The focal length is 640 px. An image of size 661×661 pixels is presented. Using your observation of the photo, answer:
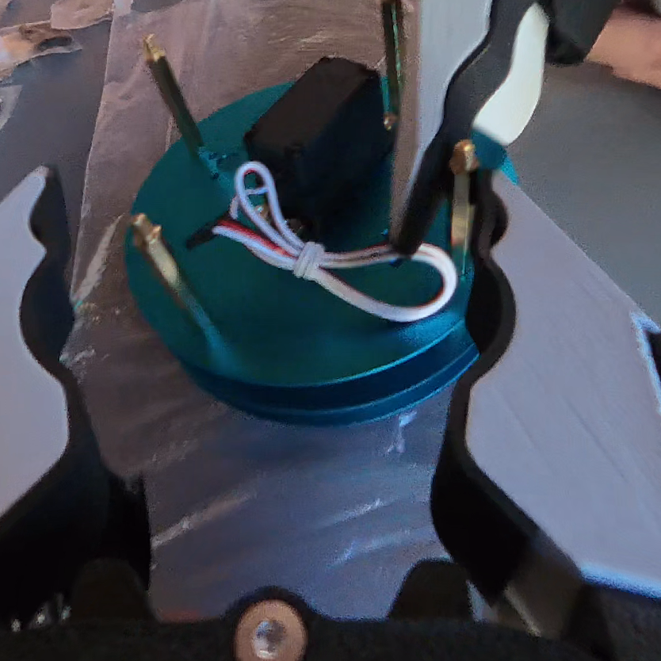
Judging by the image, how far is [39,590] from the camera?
0.072 metres

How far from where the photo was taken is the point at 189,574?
186 mm

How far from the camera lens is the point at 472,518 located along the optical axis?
0.257 feet

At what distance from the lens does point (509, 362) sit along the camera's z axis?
8.7 centimetres

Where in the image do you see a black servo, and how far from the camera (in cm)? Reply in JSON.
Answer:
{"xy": [318, 124], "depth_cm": 16.3}

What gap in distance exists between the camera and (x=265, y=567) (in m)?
0.184

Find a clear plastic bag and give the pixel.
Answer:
(260, 495)

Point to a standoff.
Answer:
[462, 190]

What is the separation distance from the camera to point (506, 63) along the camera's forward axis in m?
0.146

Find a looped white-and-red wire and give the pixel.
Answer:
(342, 269)

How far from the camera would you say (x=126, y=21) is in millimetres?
327

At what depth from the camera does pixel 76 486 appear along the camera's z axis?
71mm
